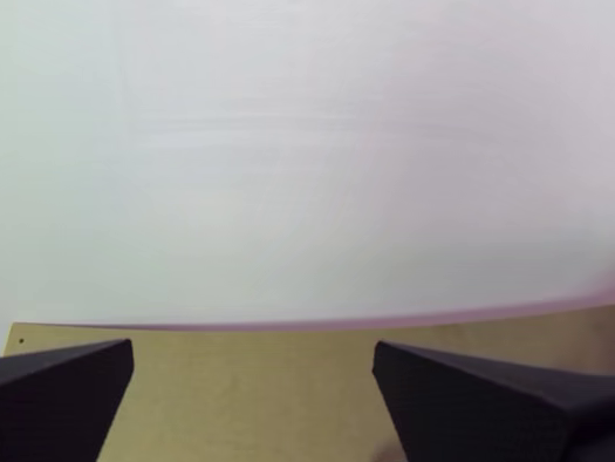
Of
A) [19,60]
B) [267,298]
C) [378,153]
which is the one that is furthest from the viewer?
[267,298]

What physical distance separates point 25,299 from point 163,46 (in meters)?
0.365

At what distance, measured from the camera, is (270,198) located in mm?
370

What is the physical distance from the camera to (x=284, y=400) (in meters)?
0.429

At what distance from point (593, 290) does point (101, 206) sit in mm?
741

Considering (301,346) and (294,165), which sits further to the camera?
(301,346)

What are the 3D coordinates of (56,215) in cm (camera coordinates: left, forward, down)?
(24.5, 34.5, -1.8)

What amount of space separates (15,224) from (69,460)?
38.4cm

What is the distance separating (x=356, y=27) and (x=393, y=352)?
0.259 meters

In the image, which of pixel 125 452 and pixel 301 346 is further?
pixel 301 346

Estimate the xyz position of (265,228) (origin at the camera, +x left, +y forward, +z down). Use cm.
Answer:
(4.0, 39.0, -0.3)

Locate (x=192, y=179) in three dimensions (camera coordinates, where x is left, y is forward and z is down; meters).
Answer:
(0.100, 0.347, -0.046)

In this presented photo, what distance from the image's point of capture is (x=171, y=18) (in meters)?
0.256

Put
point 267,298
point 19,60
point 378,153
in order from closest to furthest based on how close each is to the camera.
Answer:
point 19,60, point 378,153, point 267,298

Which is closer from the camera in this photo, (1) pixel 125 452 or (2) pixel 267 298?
(1) pixel 125 452

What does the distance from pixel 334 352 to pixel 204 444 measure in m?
0.191

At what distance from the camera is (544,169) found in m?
0.386

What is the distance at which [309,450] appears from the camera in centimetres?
39.2

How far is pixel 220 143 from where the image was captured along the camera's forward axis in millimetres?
330

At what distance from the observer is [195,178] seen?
347 mm

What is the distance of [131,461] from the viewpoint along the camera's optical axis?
0.350m

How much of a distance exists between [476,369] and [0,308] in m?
0.568

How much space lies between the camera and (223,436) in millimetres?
390
